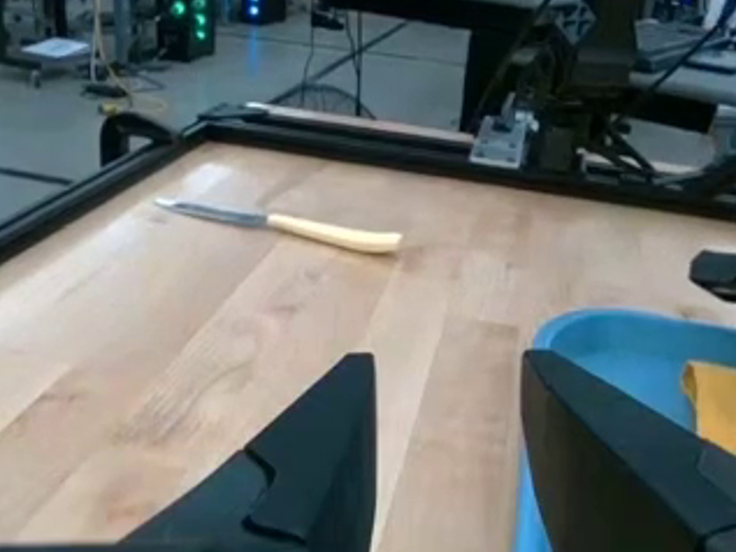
The surface at 19,110 lies at a distance from the surface at 537,302 of about 385.1 centimeters.
Checking the surface at 19,110 against the surface at 386,541, the one with less depth is the surface at 386,541.
Along the camera's viewing axis, the surface at 372,453 is 9.6 centimeters out.
The camera sees the surface at 439,511 at a depth of 34.3 centimeters.
Straight-line distance, the surface at 319,311 to the surface at 372,453: 40.7 centimeters.
